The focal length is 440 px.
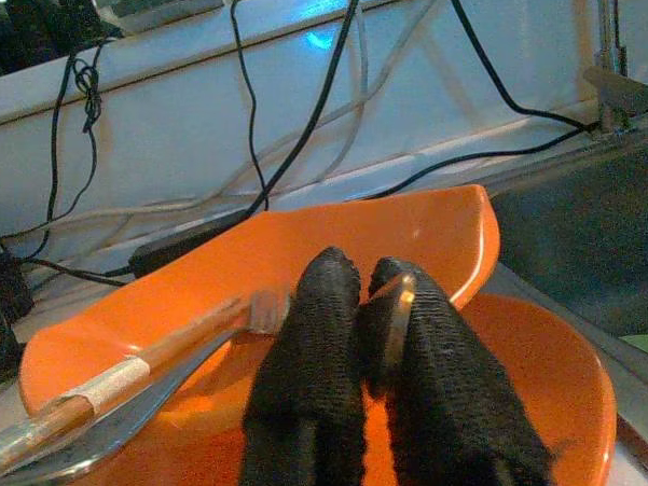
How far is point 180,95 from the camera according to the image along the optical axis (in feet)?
1.475

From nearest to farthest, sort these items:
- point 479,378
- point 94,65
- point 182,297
point 479,378 → point 182,297 → point 94,65

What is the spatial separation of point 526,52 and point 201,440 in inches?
19.58

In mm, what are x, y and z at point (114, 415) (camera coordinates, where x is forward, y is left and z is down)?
(128, 61, 50)

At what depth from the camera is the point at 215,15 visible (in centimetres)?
42.2

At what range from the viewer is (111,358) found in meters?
0.207

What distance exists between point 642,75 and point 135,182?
590mm

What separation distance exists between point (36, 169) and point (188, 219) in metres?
0.169

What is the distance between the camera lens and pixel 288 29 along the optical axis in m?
0.433

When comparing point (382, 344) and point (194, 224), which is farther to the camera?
point (194, 224)

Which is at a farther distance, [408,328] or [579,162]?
[579,162]

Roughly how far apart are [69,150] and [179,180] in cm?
11.9

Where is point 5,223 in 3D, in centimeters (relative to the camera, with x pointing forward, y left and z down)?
(48.8, 35.6, -2.2)

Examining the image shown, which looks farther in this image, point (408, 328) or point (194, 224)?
point (194, 224)

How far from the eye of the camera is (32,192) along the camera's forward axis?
0.479 meters

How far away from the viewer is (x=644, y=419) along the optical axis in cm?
14.4

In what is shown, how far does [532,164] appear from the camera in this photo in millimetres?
445

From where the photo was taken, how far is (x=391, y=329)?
72 millimetres

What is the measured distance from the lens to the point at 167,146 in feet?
1.527

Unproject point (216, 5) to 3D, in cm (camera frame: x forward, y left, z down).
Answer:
(41.4, 10.3, -22.8)

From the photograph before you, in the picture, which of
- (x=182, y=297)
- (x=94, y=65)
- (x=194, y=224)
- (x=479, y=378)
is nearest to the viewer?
(x=479, y=378)

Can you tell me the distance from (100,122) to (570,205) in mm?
488

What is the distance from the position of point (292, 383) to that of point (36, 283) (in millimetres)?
537
